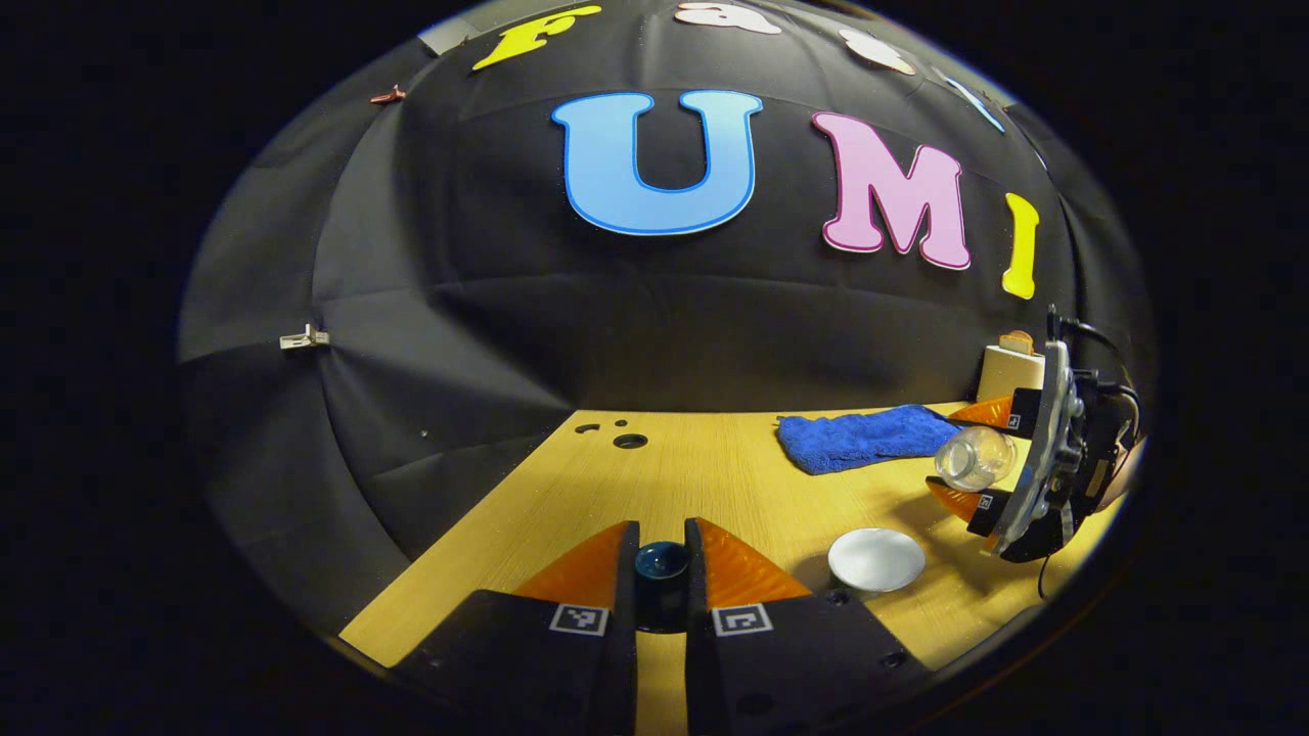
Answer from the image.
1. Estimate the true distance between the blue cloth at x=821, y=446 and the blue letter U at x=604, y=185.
approx. 0.540 metres
